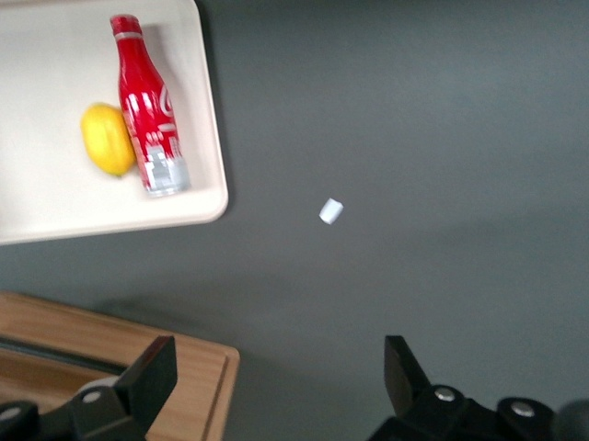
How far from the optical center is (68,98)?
41.6cm

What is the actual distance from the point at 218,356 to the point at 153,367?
38.3cm

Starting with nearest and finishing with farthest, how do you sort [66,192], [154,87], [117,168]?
1. [154,87]
2. [117,168]
3. [66,192]

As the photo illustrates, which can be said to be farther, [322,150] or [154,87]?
[322,150]

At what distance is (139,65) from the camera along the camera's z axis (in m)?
0.366

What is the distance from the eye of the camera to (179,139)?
43.0 cm

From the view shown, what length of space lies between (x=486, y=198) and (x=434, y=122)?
12.3cm

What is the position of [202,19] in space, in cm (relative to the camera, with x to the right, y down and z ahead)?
(-11.0, -22.9, 39.9)

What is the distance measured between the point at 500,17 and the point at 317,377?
521 mm

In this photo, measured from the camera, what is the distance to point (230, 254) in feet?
1.537

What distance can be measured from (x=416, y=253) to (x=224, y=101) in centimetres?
31.3

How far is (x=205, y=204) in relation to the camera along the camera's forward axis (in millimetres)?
450

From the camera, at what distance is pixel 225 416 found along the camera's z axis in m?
0.386

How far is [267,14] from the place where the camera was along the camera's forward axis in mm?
398

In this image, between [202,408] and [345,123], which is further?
[345,123]

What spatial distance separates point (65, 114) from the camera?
42.0 cm

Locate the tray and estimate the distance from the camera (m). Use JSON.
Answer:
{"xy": [55, 207], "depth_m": 0.448}

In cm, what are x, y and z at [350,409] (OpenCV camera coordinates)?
(7.8, 28.7, 53.6)
